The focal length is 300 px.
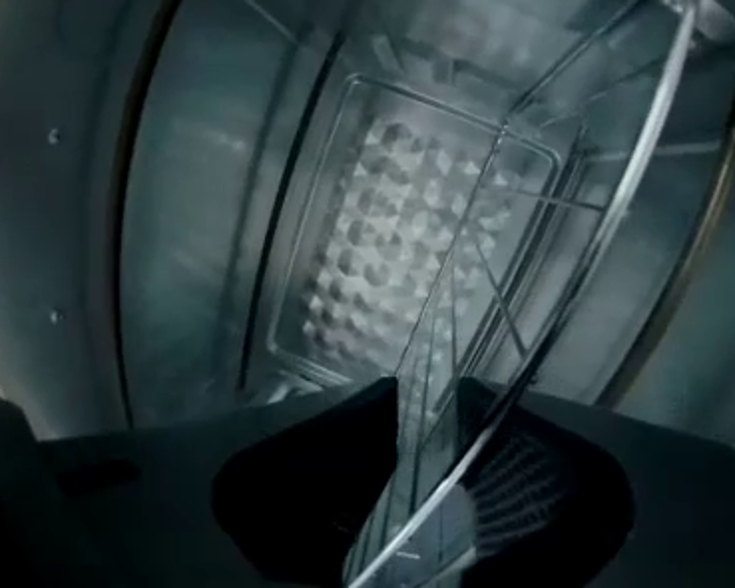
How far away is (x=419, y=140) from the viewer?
21.1 cm

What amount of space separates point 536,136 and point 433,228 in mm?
111

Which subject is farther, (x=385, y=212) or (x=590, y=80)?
(x=385, y=212)

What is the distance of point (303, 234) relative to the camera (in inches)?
10.18

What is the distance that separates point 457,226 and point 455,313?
78mm

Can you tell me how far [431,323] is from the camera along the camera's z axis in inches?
10.61

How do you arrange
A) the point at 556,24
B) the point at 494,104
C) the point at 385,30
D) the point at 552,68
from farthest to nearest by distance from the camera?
1. the point at 494,104
2. the point at 385,30
3. the point at 552,68
4. the point at 556,24

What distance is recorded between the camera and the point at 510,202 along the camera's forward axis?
0.210 metres

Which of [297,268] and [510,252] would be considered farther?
[297,268]

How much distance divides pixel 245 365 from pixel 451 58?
0.272 meters

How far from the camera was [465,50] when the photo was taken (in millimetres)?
108

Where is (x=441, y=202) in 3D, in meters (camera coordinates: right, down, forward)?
(0.058, -0.073, 0.228)

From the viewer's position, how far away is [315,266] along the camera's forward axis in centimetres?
27.0

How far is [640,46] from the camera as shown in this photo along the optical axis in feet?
0.174

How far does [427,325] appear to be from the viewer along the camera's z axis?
271 millimetres

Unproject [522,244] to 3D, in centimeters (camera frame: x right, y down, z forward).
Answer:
(12.4, -3.8, 21.8)

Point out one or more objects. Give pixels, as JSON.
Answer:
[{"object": "wire rack", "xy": [588, 136]}]
